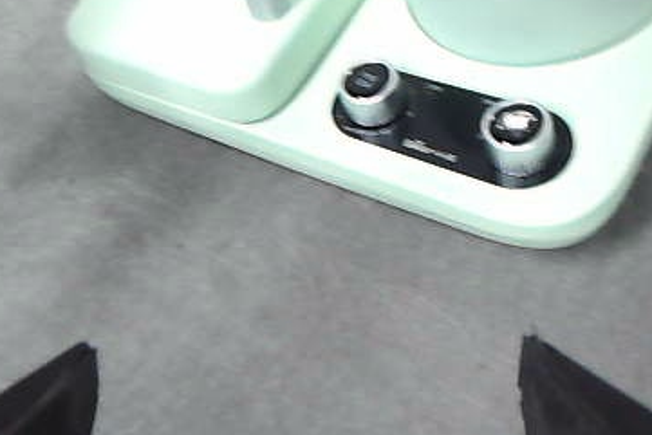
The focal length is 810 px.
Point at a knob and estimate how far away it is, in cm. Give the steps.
Position in the image: (374, 98)
Edge pixels: (357, 66), (386, 124)
Size in pixels = √((386 - 357)² + (124 - 66)²) = 65 px
Actual size ≈ 3.6 cm
Distance = focal length · actual size / size in pixels = 810 · 3.6 / 65 = 44.9 cm
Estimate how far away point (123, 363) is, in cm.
46.5
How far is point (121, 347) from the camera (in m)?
0.471
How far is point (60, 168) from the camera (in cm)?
57.2
